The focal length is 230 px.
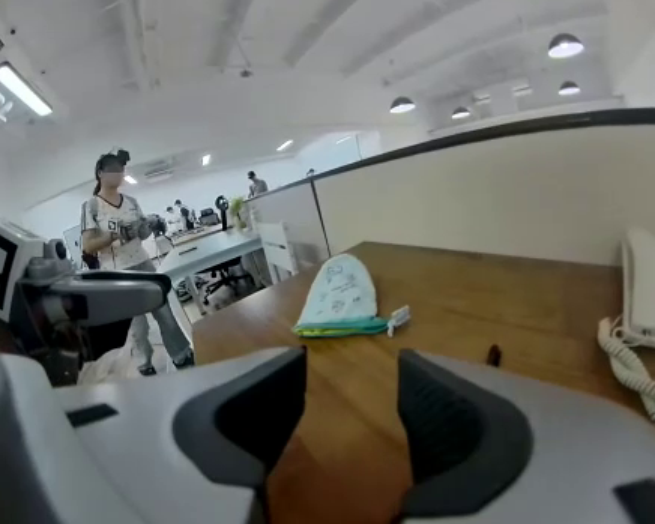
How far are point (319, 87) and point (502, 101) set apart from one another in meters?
4.19

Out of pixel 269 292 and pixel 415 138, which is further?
pixel 415 138

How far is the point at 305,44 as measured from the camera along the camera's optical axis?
2740 millimetres

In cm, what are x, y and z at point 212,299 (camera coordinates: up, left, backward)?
(-46.3, 137.0, -259.7)

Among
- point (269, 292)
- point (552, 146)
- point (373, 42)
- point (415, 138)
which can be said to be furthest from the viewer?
point (415, 138)

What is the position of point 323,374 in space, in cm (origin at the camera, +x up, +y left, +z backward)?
(-15.1, 0.7, -29.2)

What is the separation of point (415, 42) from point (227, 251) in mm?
4674

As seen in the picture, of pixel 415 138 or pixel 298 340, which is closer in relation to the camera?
pixel 298 340

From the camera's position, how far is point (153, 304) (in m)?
0.19

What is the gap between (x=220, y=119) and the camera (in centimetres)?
331.7

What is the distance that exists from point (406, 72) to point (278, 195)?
4811 mm

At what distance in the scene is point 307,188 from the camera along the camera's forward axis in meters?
1.01

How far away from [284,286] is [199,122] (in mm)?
4085

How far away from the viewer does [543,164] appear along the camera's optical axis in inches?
11.17

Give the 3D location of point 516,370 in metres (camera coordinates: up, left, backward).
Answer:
(-0.128, -0.205, -0.193)

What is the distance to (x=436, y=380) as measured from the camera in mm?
72

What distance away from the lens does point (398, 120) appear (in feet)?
15.34

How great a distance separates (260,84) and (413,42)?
2.93 metres

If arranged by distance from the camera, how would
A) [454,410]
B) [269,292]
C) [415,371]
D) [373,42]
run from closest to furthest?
[454,410], [415,371], [269,292], [373,42]

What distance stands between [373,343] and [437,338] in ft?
0.30

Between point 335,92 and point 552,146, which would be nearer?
point 552,146

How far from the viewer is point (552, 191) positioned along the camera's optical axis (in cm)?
28.8

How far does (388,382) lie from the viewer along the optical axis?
0.25 meters
